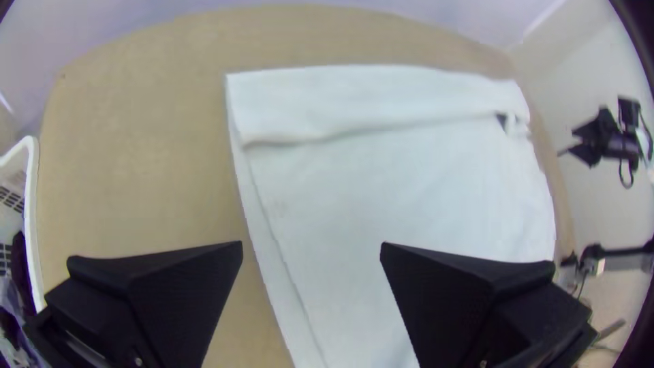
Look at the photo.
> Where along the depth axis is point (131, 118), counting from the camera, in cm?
Roughly 19.2 cm.
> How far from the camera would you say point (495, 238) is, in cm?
Estimated at 25.7 cm.
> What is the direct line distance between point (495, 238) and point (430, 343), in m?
Around 0.300 m, point to point.
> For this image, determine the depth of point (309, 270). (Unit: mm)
193 mm, roughly.
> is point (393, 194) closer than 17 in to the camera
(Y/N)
Y.
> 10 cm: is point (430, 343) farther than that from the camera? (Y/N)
N.
